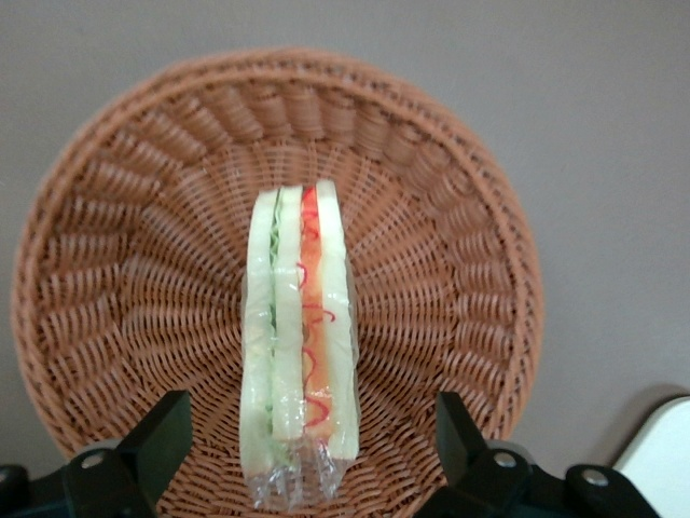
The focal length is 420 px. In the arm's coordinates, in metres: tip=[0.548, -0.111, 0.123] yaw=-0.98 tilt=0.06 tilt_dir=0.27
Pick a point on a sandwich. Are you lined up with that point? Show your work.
Sandwich: pixel (298, 345)
Where the gripper would land: (317, 396)
Error right in the picture ≈ -0.008 m
Error up in the picture ≈ 0.017 m
Picture right, in the arm's axes = (cos(yaw), sin(yaw)) = (cos(-0.98), sin(-0.98)) = (0.557, -0.830)
Picture up, in the arm's axes = (-sin(yaw), cos(yaw)) = (0.830, 0.557)
Move = error right · picture right + error up · picture up = -0.008 · (0.557, -0.830) + 0.017 · (0.830, 0.557) = (0.010, 0.016) m
New position = tip + move = (0.548, -0.111) + (0.010, 0.016) = (0.558, -0.095) m
Distance to move = √(0.010² + 0.016²) = 0.019 m
Lined up (within 0.02 m)? 0.019 < 0.02, so yes
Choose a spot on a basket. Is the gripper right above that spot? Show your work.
Basket: pixel (129, 248)
Where the gripper would land: (317, 396)
Error right in the picture ≈ -0.124 m
Error up in the picture ≈ 0.053 m
Picture right, in the arm's axes = (cos(yaw), sin(yaw)) = (cos(-0.98), sin(-0.98)) = (0.557, -0.830)
Picture up, in the arm's axes = (-sin(yaw), cos(yaw)) = (0.830, 0.557)
Move = error right · picture right + error up · picture up = -0.124 · (0.557, -0.830) + 0.053 · (0.830, 0.557) = (-0.025, 0.132) m
New position = tip + move = (0.548, -0.111) + (-0.025, 0.132) = (0.523, 0.021) m
Distance to move = √((-0.025)² + 0.132²) = 0.134 m
Lined up (within 0.02 m)? 0.134 ≥ 0.02, so no
